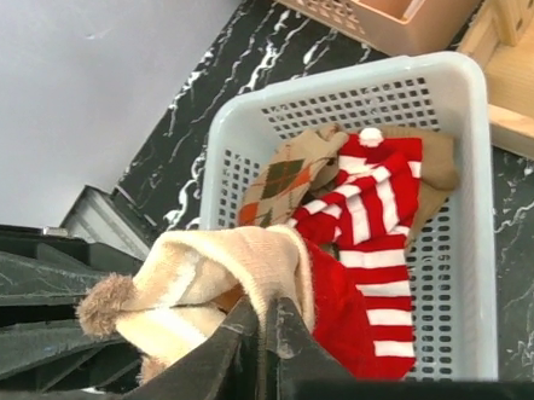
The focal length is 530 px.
Report fingertip-to-white basket at [418, 91] range. I need it in mm. A rough figure will do. Write numbers in words.
Answer:
three hundred seventy-two millimetres
